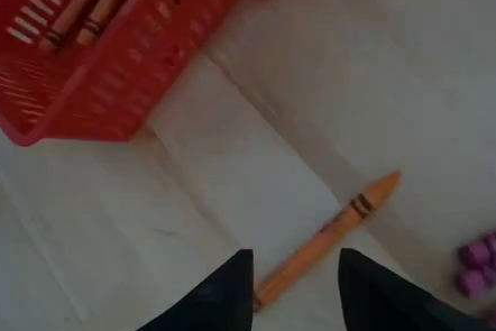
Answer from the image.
The end effector points straight at the orange crayon near (369, 200) after shifting 3.3 cm to the right and 0.1 cm up.
The end effector points straight at the red basket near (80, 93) after shifting 8.3 cm to the left and 4.4 cm up.
The axial distance from the jaws to the orange crayon near (369, 200) is 4.7 cm.
The red basket appears at a camera distance of 14.1 cm.
